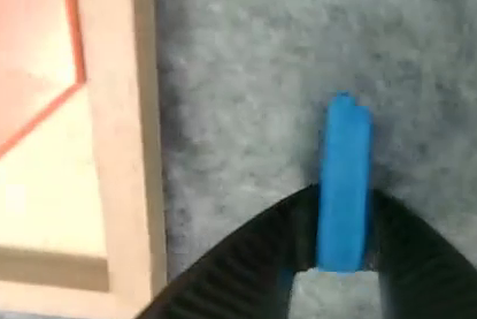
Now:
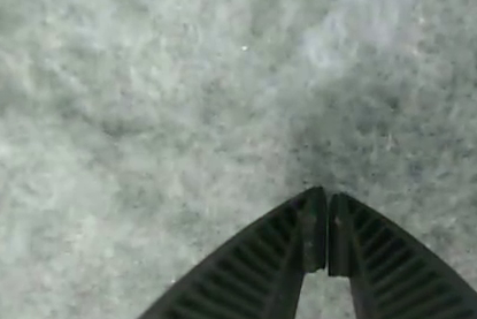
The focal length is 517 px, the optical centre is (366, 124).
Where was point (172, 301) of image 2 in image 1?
on the gripper
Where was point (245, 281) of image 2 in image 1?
on the gripper
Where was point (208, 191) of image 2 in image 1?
out of view
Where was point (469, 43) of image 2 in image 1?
out of view
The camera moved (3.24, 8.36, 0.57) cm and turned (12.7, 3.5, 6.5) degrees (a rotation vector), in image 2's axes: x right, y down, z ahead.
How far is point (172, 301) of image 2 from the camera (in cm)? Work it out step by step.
In image 1: it moves with the camera, so can't triangulate
Estimated depth ≈ 8.7 cm
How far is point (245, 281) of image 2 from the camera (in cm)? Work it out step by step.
In image 1: it moves with the camera, so can't triangulate
Estimated depth ≈ 9.3 cm
